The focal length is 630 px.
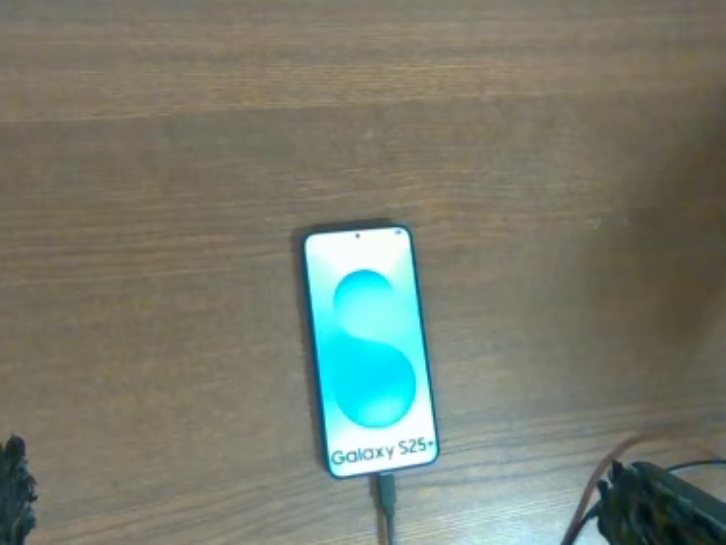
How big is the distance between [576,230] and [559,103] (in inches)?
3.88

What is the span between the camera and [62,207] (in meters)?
0.377

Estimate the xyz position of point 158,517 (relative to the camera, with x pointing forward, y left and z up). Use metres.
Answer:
(0.368, 0.123, -0.147)

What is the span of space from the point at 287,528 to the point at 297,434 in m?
0.058

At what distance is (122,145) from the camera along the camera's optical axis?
39.1 cm

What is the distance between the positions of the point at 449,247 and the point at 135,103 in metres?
0.232

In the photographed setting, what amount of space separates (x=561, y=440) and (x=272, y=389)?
0.680 ft

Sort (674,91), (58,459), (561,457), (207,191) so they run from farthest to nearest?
1. (674,91)
2. (561,457)
3. (207,191)
4. (58,459)

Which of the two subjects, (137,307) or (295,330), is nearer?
(137,307)

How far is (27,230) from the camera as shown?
1.212 ft

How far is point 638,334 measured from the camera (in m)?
0.475

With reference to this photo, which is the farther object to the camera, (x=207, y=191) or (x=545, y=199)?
(x=545, y=199)

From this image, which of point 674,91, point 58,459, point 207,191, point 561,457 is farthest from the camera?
point 674,91

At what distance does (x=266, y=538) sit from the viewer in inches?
15.12

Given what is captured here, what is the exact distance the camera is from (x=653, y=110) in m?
0.506

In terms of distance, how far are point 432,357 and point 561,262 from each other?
0.403 feet

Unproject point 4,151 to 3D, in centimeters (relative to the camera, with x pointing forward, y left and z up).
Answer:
(37.2, 22.1, 7.5)

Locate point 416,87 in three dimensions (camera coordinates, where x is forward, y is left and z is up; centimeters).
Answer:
(45.3, -3.8, 13.3)

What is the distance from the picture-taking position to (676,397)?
0.477 meters

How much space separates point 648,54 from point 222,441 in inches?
17.39

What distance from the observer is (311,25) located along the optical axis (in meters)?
0.437

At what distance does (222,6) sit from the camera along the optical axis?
1.382 ft

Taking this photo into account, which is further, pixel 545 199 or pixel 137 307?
pixel 545 199
